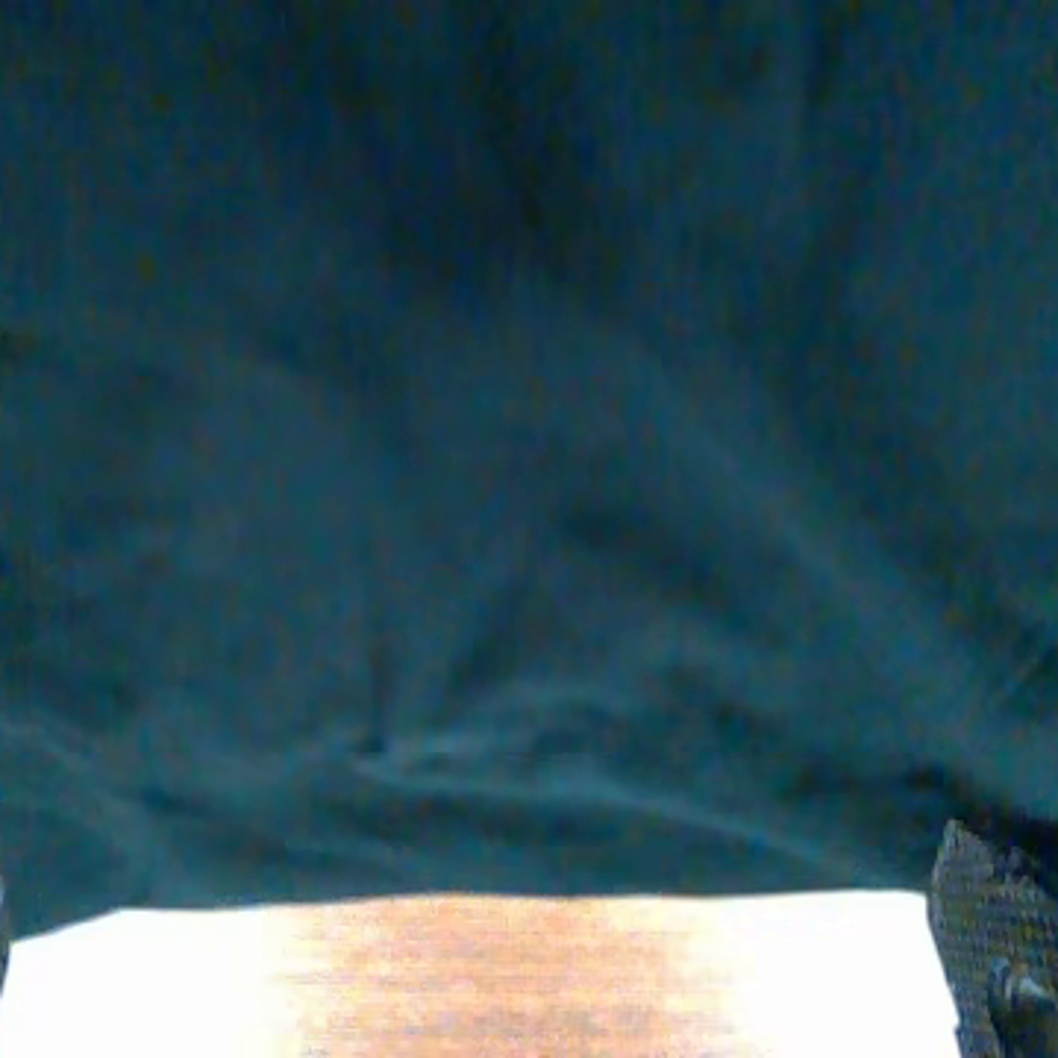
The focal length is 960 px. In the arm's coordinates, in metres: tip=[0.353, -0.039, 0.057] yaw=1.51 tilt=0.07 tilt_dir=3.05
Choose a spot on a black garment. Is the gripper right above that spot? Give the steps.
Black garment: at (671, 415)
Going straight down, the gripper lands at: (469, 589)
Offset right in the image ≈ 0.030 m
Offset up in the image ≈ 0.028 m
Image right, in the arm's axes = (cos(yaw), sin(yaw)) = (cos(1.51), sin(1.51)) = (0.061, 0.998)
Image up, in the arm's axes = (-sin(yaw), cos(yaw)) = (-0.998, 0.061)
Move = offset right × image right + offset up × image up = 0.030 × (0.061, 0.998) + 0.028 × (-0.998, 0.061) = (-0.026, 0.032) m
Target = tip + move = (0.353, -0.039) + (-0.026, 0.032) = (0.327, -0.007) m
Distance to move = √((-0.026)² + 0.032²) = 0.041 m
Lined up (within 0.02 m)? 0.041 ≥ 0.02, so no
